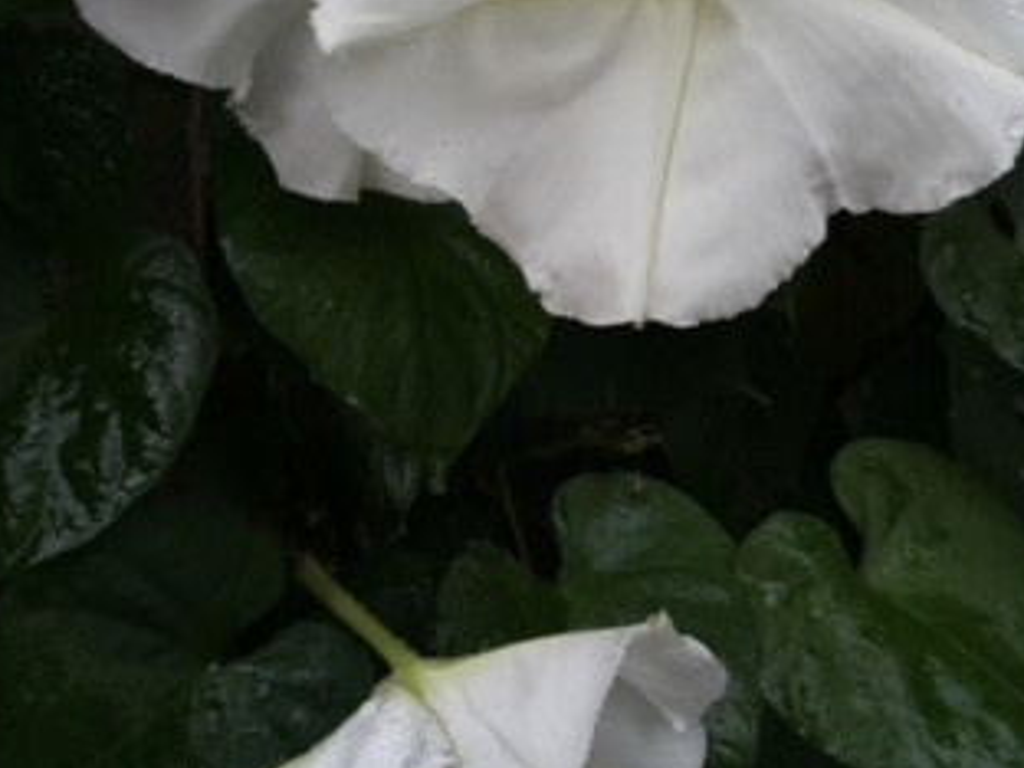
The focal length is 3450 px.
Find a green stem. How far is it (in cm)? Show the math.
Pixel: (356, 615)
Opposite edges: (297, 559), (408, 667)
Apparent span = sqrt((408 - 297)^2 + (667 - 559)^2) = 155 px
Real span ≈ 2.8 cm
Distance = focal length * real span / apparent span = 3450 * 2.8 / 155 = 62.3 cm
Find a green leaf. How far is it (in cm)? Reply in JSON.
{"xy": [933, 641], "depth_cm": 61.7}
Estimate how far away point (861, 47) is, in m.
0.513
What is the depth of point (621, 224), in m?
0.508
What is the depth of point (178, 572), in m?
0.613
